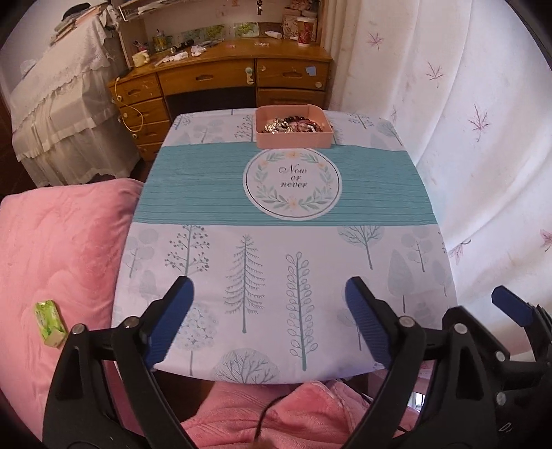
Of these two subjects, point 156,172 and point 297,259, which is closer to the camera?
point 297,259

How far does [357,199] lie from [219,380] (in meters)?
0.421

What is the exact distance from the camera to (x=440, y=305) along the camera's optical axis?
0.949 feet

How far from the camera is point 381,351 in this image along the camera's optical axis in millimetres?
66

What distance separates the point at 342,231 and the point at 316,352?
21.8 cm

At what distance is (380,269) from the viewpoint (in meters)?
0.337

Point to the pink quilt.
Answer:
[59,242]

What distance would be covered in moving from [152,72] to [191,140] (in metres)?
0.713

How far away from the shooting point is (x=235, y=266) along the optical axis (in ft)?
1.130

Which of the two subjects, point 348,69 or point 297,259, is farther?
point 348,69

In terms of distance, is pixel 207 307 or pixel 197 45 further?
pixel 197 45

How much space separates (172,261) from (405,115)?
27.63 inches

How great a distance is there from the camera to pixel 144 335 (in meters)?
0.063

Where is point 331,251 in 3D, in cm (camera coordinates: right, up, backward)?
(10.5, -6.0, -35.7)

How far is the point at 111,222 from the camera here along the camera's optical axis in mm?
550

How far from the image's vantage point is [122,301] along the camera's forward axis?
0.983 feet

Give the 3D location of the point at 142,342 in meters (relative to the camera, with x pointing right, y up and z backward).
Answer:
(-0.050, -0.050, -0.062)

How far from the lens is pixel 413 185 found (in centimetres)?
44.0
